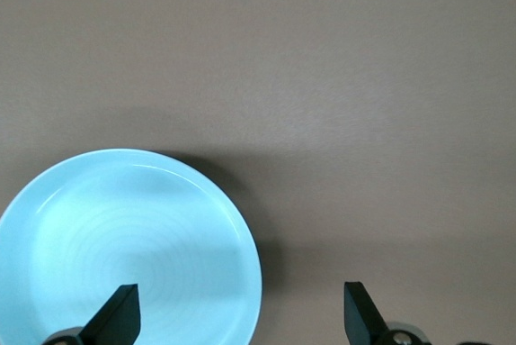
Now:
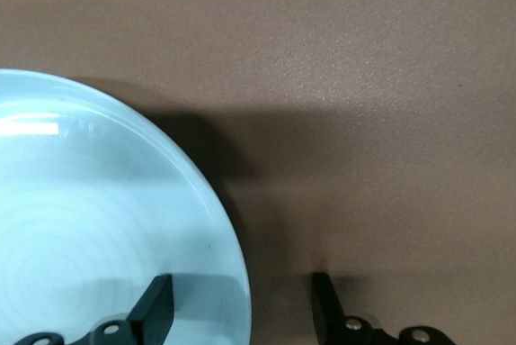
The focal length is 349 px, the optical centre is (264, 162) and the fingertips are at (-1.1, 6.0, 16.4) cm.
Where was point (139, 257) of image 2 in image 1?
[185, 248]
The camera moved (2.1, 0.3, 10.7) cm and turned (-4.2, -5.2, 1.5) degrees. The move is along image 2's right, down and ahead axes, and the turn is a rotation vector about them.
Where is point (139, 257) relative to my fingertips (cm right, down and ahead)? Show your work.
Match in image 1: (185, 248)
Lens distortion: small
Without the rotation = (185, 248) rotated by (4.2, 5.2, -1.5) degrees = (221, 222)
Parallax in x = 221 − 139 = 82 px
Pixels from centre = 221 − 264 = -43 px
Depth = (focal length × move right − pixels from centre × move ahead) / parallax = (349 × 2.1 − (-43) × 10.7) / 82 = (732.9 − (-460.1)) / 82 = 1193 / 82 = 14.5 cm
Right of the camera = (x − centre x) × depth / focal length = (139 − 264) × 14.5 / 349 = -5.2 cm
Down from the camera = (y − centre y) × depth / focal length = (257 − 162) × 14.5 / 349 = 3.9 cm
Offset = (right, down, depth) − fingertips = (-5.2, 3.9, 14.5) − (-1.1, 6.0, 16.4) = (-4.1, -2.1, -1.9) cm
Between the fingers? no
